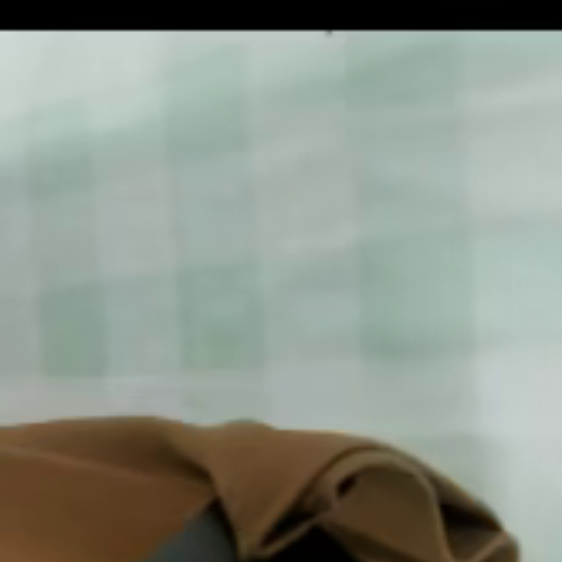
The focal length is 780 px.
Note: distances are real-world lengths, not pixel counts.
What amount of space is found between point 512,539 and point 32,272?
0.230 m

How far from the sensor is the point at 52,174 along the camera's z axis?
1.119ft

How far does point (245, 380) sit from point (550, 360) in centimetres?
11.0

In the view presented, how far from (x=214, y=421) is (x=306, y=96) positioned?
12.5 centimetres

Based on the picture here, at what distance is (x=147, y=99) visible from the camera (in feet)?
1.036

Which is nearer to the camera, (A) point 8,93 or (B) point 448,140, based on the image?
(B) point 448,140

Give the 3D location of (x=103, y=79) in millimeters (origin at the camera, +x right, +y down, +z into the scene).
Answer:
(-74, -83, 327)

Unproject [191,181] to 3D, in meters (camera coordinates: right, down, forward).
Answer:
(-0.035, -0.039, 0.305)

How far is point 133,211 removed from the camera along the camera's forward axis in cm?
31.9

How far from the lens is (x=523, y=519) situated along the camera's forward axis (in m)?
0.240

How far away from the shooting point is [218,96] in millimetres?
299

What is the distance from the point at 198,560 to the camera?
141mm

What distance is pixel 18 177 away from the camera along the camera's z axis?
352 millimetres

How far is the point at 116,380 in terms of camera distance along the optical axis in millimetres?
323

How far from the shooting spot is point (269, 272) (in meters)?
0.288

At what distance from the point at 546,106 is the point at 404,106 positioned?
4.5cm

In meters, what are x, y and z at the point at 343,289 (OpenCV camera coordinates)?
(0.022, 0.003, 0.273)

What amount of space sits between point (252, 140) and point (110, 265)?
83mm

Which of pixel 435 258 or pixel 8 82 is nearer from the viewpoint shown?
pixel 435 258

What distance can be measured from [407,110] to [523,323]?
79mm

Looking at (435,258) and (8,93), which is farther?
(8,93)
